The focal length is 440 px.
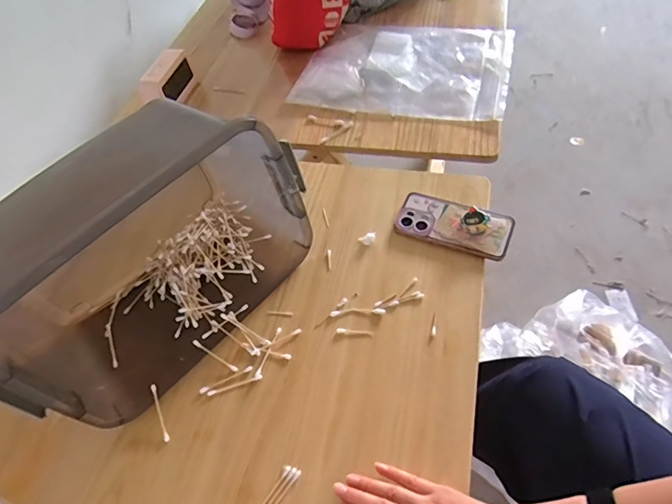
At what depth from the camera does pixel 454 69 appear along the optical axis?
885 mm

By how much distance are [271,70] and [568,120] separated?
3.643 feet

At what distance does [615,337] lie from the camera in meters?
1.012

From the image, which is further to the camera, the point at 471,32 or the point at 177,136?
the point at 471,32

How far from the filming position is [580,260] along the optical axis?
121.1cm

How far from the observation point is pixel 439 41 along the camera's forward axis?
0.935m

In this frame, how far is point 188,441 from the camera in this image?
0.541 meters

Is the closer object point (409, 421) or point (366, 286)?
point (409, 421)

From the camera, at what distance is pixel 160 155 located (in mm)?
512

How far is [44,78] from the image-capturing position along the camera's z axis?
860 millimetres

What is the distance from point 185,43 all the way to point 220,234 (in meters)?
0.670

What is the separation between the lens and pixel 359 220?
0.693 m

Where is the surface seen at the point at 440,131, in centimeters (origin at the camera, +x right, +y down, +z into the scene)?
(18.7, -21.7, 79.5)

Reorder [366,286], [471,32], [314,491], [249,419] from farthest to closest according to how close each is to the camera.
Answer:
[471,32] > [366,286] > [249,419] > [314,491]

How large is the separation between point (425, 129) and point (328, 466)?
0.576 metres

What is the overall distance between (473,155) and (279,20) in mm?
527

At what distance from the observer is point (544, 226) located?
1.266 m

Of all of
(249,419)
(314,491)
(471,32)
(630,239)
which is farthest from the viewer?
(630,239)

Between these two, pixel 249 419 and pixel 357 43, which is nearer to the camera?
pixel 249 419

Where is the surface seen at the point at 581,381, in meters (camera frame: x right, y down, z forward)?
(0.272, 0.144, 0.491)

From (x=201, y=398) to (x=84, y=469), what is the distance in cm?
15.4

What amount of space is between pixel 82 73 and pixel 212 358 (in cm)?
73.6

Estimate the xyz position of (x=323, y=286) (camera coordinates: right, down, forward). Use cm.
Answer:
(-1.8, 4.9, 63.4)
